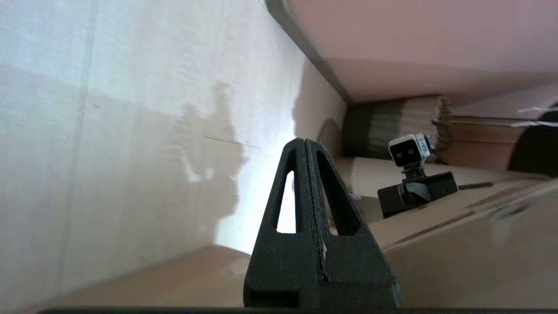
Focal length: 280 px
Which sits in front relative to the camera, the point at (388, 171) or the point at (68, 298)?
The point at (68, 298) is nearer.

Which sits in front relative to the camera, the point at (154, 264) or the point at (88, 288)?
The point at (88, 288) is nearer.

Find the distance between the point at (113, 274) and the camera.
Roughly 31.5 cm from the viewpoint.

